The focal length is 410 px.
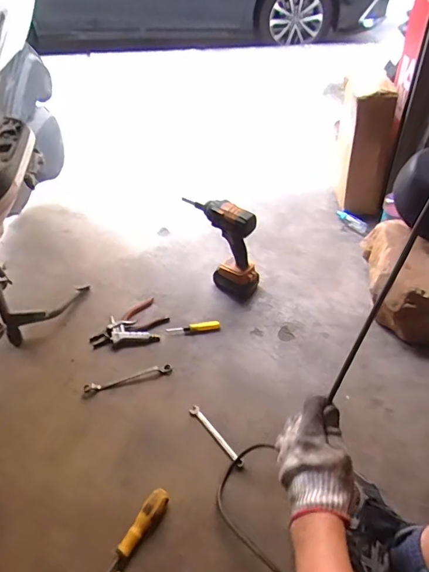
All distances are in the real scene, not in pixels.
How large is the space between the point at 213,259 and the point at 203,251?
78mm

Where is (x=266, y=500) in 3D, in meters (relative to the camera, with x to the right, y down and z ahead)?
(0.093, 0.383, 0.726)

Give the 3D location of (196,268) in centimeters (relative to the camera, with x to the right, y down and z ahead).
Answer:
(-5.3, -5.3, 120.5)

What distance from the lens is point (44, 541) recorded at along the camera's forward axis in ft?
2.251

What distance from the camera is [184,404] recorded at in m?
0.866

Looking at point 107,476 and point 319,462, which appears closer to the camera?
point 319,462

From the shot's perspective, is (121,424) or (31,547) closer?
(31,547)

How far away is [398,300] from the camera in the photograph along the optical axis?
931 mm

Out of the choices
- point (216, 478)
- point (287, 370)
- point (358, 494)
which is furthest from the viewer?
point (287, 370)

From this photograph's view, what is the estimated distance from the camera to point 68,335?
1.023 metres

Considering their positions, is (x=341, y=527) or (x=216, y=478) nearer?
(x=341, y=527)

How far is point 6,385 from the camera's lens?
92.7cm

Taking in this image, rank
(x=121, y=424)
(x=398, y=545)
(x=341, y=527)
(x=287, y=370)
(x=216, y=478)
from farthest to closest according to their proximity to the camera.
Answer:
(x=287, y=370), (x=121, y=424), (x=216, y=478), (x=398, y=545), (x=341, y=527)

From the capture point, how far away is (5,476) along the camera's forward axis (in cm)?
77.3

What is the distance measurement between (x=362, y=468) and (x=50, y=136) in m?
1.153

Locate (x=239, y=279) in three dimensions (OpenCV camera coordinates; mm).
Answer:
(66, -18, 1082)

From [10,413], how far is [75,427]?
0.514 feet

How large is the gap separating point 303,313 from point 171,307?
0.349 meters

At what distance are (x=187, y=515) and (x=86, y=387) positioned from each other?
0.354 meters

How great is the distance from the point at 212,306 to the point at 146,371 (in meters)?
0.253

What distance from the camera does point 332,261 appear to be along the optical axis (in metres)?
1.213

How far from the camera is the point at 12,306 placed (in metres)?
1.147

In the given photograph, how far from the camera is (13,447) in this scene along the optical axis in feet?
2.674
